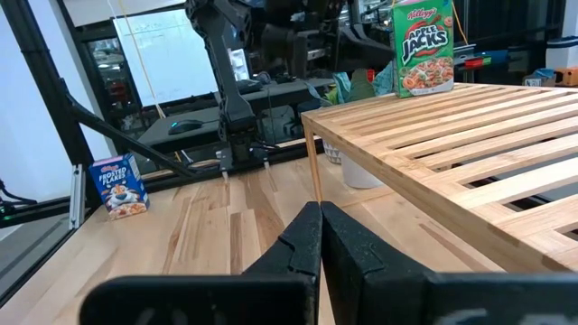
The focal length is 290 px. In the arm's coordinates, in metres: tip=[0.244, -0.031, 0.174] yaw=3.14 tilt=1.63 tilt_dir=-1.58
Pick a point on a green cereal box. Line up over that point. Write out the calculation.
Green cereal box: at (422, 37)
Where the gripper would land: below the picture
Gap right in the picture ≈ 0.172 m
Gap up in the picture ≈ 0.323 m
Picture right, in the arm's axes = (cos(yaw), sin(yaw)) = (cos(3.14), sin(3.14)) = (-1.000, 0.002)
Picture up, in the arm's axes = (-sin(yaw), cos(yaw)) = (-0.002, -1.000)
Move = gap right × picture right + gap up × picture up = 0.172 × (-1.000, 0.002) + 0.323 × (-0.002, -1.000) = (-0.173, -0.323) m
Goal = tip + move = (0.244, -0.031) + (-0.173, -0.323) = (0.071, -0.354) m
Length of the move = √((-0.173)² + (-0.323)²) = 0.366 m
Lined up before the move (within 0.02 m)? 0.366 ≥ 0.02, so no
